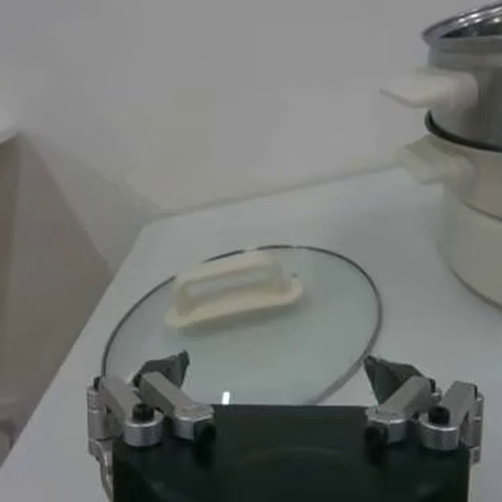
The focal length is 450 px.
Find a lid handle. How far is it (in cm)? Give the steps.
Location: (239, 284)
Edge pixels: (173, 299), (286, 274)
Size in the image = sqrt((286 - 173)^2 + (299 - 274)^2) = 116 px
Actual size: about 11.5 cm
Distance = focal length * actual size / size in the image = 450 * 11.5 / 116 = 44.6 cm
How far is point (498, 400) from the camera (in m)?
0.314
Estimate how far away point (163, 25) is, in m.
0.651
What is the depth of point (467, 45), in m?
0.293
